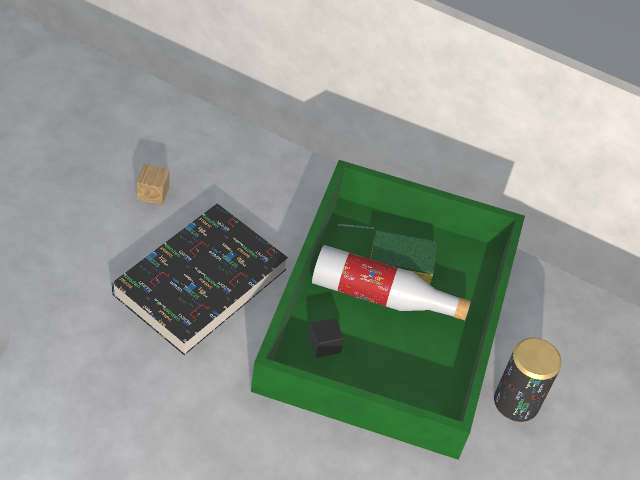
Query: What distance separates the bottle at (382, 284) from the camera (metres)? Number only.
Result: 1.62
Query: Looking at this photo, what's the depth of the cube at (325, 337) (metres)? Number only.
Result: 1.57
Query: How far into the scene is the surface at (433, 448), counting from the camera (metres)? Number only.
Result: 1.52
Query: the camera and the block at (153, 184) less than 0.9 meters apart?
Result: No
